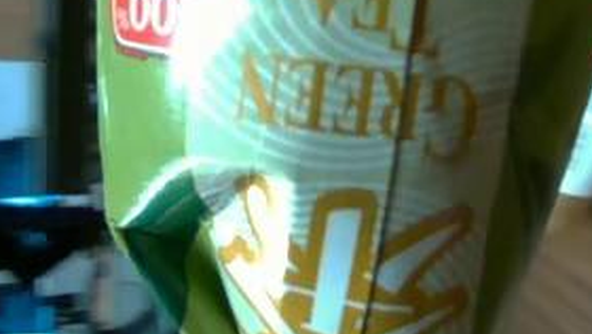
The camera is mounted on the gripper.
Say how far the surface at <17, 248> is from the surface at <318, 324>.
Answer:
37.5 cm
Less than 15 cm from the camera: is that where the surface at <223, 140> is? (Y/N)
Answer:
Y
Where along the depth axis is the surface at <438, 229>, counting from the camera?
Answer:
6.2 cm
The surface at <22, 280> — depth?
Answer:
40.5 cm
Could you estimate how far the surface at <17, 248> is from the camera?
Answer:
40.3 cm
